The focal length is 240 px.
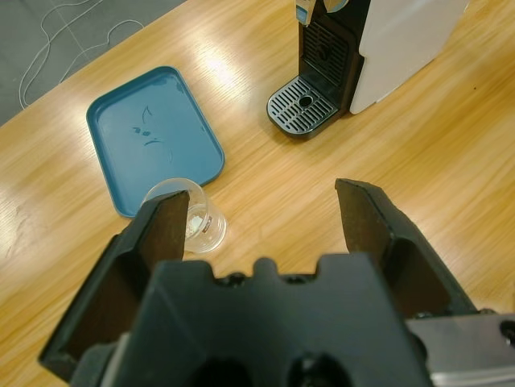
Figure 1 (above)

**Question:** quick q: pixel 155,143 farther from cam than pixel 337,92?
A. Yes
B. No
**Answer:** A

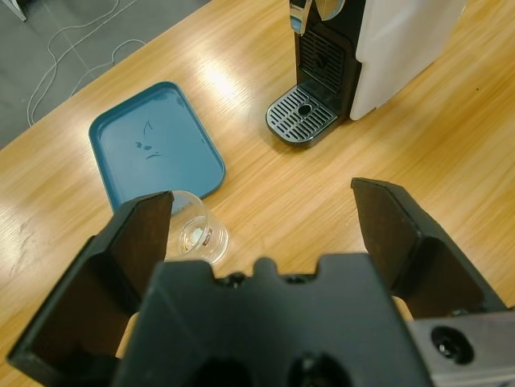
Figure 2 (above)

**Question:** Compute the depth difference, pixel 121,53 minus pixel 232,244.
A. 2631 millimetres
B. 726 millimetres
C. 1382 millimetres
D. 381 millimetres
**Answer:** C

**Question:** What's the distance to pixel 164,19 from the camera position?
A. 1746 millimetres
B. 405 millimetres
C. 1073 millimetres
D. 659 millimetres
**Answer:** A

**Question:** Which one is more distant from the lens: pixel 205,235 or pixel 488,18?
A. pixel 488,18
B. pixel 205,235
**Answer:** A

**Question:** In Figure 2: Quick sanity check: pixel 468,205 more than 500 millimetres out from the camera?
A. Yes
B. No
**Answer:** B

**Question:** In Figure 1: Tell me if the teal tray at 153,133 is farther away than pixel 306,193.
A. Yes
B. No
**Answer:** A

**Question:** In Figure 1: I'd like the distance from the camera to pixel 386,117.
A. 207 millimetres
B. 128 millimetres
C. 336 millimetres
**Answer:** C

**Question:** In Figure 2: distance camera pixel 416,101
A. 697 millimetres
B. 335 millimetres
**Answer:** B

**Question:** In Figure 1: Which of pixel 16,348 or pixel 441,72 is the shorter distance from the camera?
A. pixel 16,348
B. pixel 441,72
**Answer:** A

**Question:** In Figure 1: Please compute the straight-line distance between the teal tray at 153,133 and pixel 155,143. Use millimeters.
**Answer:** 19 millimetres

